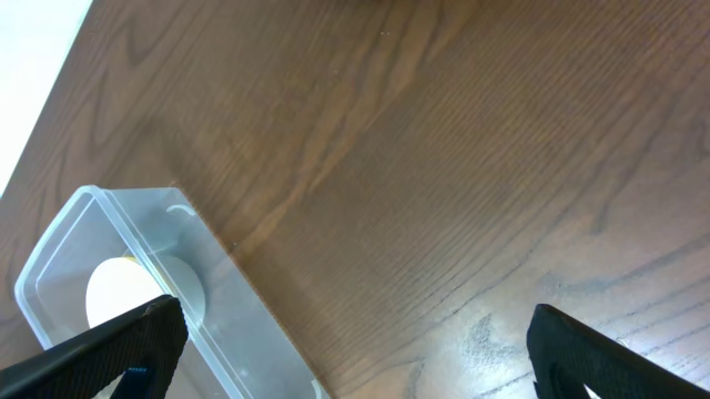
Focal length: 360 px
Along the tool's pointing axis, how far past the tip is the container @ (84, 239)? Measure in centimeters. Digits only. Answer: 23.8
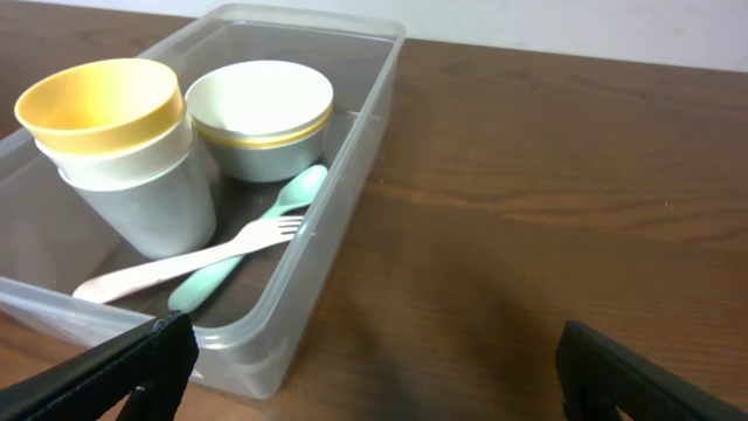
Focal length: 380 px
Along the tool's pointing axis, how far past the tip is the spoon @ (297, 193)? Measure in centimeters. Digits only. Answer: 21.3
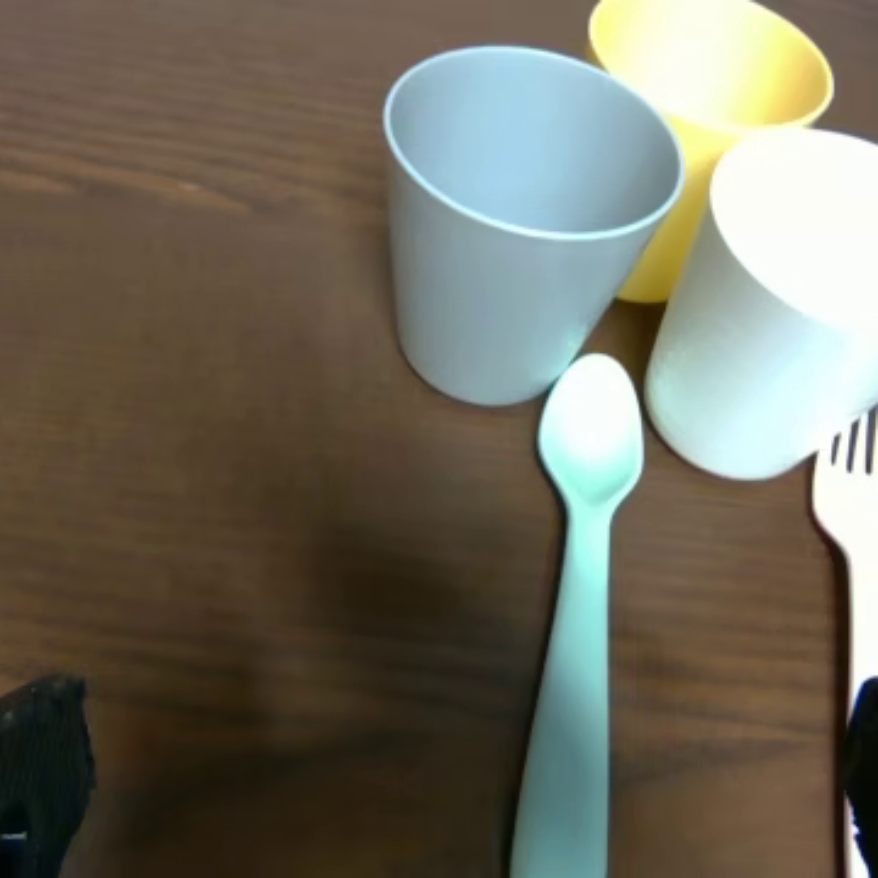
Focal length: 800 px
Along the tool's pointing axis, how far past the tip is the spoon? Measure in centimeters. Digits only. Answer: 15.1
